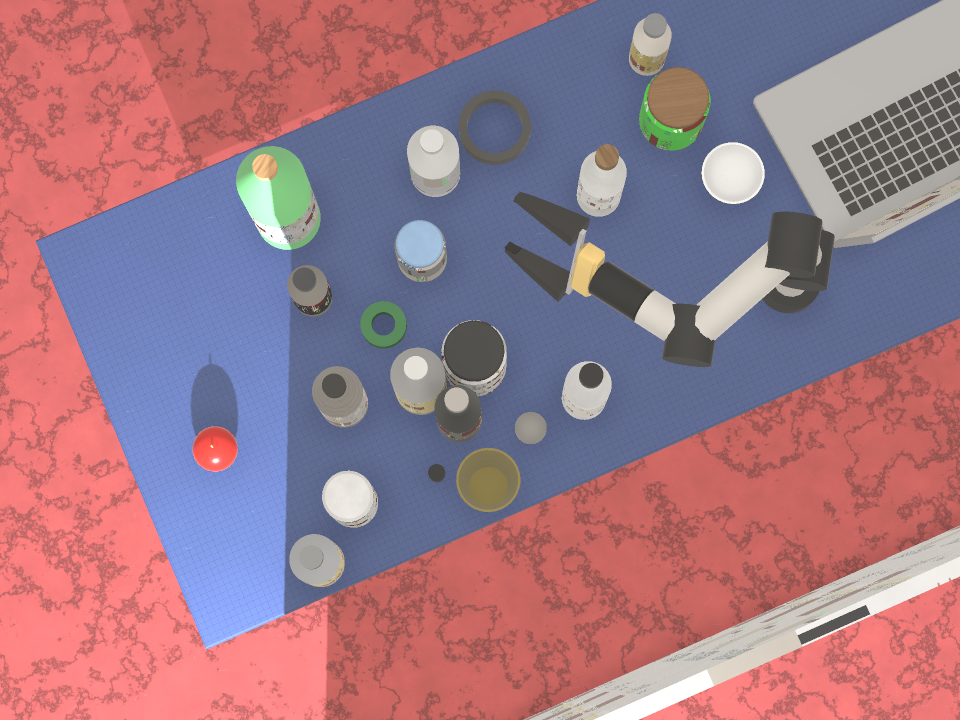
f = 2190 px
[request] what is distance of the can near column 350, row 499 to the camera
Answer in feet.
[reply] Roughly 9.2ft from the viewpoint.
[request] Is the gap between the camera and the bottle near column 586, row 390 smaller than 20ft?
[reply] yes
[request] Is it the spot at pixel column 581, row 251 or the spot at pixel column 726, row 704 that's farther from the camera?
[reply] My answer is the spot at pixel column 726, row 704.
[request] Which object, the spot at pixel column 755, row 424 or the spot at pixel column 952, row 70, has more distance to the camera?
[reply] Looks like the spot at pixel column 755, row 424.
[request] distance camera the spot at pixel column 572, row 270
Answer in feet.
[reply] 9.3ft, roughly.
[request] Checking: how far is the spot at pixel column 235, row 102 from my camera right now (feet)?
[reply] That's 12.4ft.
